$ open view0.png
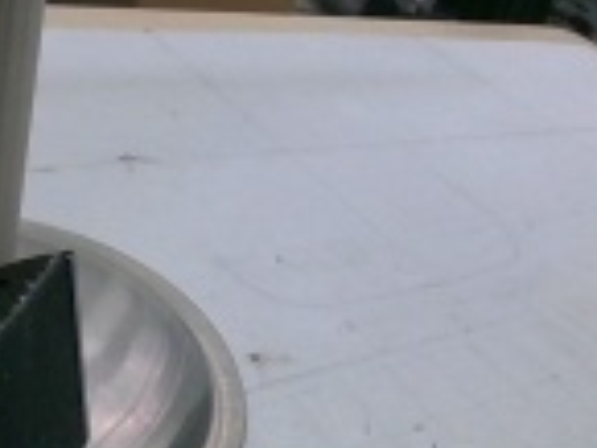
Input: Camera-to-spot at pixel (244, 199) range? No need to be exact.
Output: 35 centimetres
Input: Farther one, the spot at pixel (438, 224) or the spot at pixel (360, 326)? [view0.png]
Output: The spot at pixel (438, 224)
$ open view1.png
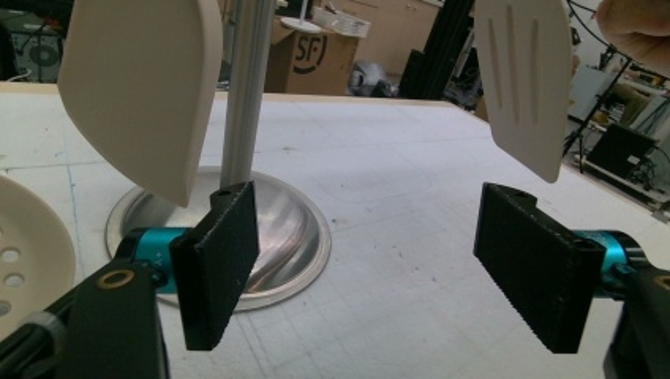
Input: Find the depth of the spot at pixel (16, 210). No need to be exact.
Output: 17 centimetres
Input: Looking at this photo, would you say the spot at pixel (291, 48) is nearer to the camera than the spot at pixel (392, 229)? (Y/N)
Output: N
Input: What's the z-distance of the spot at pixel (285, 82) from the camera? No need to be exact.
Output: 174 centimetres
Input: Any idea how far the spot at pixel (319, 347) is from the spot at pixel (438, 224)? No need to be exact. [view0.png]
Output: 12 centimetres
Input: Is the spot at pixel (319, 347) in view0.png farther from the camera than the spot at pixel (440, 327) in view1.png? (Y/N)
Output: Y
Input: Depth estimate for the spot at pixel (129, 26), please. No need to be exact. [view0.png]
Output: 48 centimetres
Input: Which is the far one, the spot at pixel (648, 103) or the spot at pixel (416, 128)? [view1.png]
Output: The spot at pixel (648, 103)
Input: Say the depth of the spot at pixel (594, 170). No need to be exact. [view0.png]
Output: 49 centimetres
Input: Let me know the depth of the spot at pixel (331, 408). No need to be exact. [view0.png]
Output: 26 centimetres
